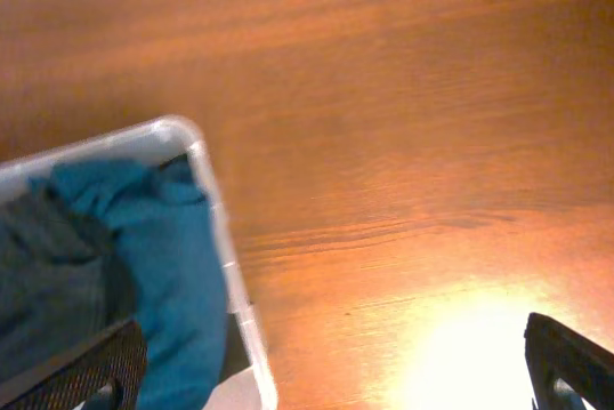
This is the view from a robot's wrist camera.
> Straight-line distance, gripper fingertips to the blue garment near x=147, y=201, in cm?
25.7 cm
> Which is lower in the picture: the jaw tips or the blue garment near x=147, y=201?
the jaw tips
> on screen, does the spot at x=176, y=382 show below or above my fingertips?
below
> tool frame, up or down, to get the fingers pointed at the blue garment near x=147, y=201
down
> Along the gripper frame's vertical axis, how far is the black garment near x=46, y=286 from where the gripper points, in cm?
down by 11.6 cm
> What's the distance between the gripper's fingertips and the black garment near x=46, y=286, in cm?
31.0 cm
